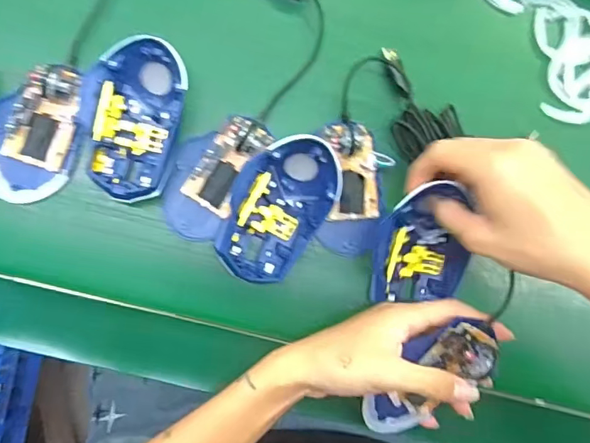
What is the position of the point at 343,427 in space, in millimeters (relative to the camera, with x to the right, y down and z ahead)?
(48, 205, 497)

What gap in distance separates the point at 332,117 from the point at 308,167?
0.061 metres

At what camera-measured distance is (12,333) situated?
373 mm

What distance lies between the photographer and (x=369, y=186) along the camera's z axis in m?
0.411

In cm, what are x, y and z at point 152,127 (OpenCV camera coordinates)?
(-11.3, -7.4, 38.4)

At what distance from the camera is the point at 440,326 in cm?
35.2

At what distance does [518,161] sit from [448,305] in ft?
0.377

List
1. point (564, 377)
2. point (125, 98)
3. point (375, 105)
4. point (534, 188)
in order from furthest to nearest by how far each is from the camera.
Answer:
1. point (564, 377)
2. point (375, 105)
3. point (125, 98)
4. point (534, 188)

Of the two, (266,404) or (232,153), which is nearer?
(266,404)

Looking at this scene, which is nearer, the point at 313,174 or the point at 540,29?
the point at 313,174

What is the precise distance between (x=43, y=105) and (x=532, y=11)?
0.425 meters

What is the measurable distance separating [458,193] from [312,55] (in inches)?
6.71

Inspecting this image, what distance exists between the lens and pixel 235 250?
15.18 inches

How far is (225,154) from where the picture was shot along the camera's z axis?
0.398 meters

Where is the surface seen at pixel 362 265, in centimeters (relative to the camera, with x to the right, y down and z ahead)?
(5.6, 3.6, 41.0)

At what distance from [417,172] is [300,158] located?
3.68 inches

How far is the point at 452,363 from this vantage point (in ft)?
1.148

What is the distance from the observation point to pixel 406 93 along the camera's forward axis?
1.364 ft

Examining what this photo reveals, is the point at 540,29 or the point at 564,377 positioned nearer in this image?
the point at 540,29

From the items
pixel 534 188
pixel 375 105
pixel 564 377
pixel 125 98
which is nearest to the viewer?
pixel 534 188

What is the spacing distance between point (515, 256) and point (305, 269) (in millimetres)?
170

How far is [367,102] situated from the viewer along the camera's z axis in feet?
1.385

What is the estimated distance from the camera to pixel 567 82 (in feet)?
1.445
